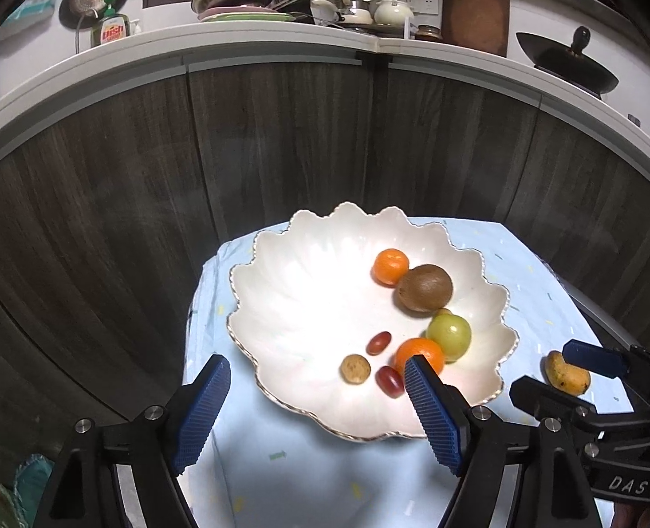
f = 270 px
how far away is the spot at 361,276 from the camera in this shot
Answer in centimeters. Digits only.
Answer: 34.1
the camera and the spot at 275,108 less than 23 cm apart? Return a boolean.
Answer: false
The spot at 294,333 vs the spot at 143,262: is the first one farther from the camera? Return a boolean.
Answer: false
Is the camera closer to the spot at 272,72 than to the spot at 378,185? Return a boolean.
Answer: true
